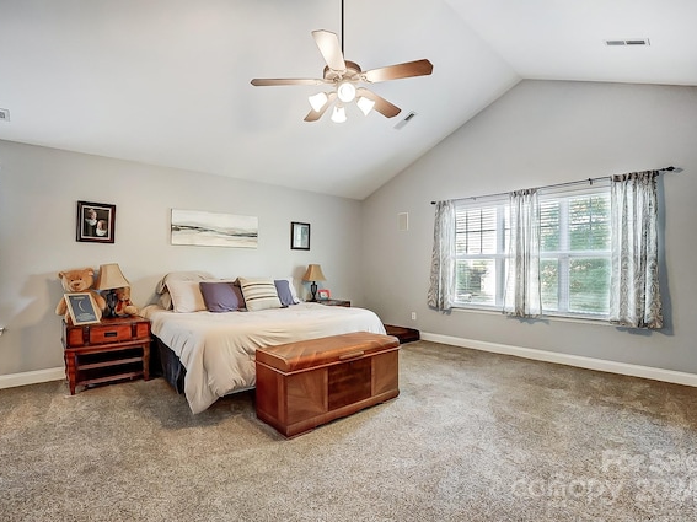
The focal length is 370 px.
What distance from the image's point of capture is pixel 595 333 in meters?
4.20

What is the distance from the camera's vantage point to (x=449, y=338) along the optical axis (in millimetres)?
5429

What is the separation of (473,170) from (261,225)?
3126 millimetres

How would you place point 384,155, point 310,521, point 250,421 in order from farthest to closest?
point 384,155
point 250,421
point 310,521

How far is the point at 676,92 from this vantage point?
3739 millimetres

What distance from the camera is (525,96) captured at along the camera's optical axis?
186 inches

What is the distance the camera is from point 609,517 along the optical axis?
1741mm

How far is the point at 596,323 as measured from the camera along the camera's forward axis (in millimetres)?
4183

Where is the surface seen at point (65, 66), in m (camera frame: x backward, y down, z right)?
(-2.77, -1.52, -2.21)

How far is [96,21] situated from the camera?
251 cm

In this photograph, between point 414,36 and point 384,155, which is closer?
point 414,36

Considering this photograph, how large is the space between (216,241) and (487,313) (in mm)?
3782

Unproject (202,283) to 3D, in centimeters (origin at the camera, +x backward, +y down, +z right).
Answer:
(-412, 25, -168)

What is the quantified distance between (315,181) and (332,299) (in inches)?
77.4

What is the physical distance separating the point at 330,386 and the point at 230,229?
2.99 m

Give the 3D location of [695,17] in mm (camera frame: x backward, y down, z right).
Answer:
(-2564, -1651, 2347)

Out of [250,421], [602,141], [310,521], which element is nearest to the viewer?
[310,521]

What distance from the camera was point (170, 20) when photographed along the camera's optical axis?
8.72 feet

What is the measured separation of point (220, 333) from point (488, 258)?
3798 millimetres

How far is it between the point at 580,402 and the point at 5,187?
221 inches

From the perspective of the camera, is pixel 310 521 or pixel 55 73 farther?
pixel 55 73

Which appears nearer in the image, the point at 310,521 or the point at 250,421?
the point at 310,521

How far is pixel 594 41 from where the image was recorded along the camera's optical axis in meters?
3.26
